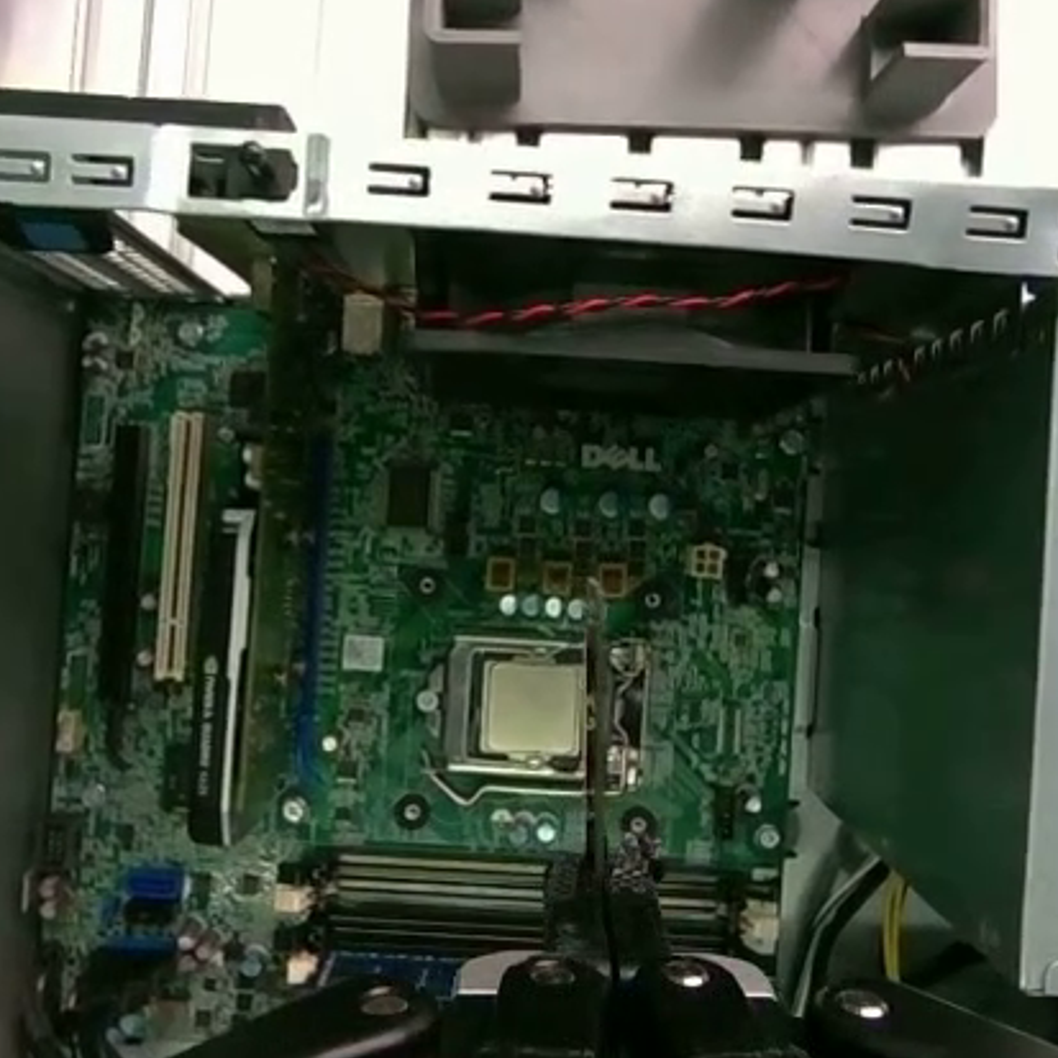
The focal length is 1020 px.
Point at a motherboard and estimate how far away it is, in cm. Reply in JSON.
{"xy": [336, 572], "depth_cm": 33.8}
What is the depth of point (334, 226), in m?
0.19
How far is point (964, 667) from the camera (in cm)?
23.2
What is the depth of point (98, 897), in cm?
32.9
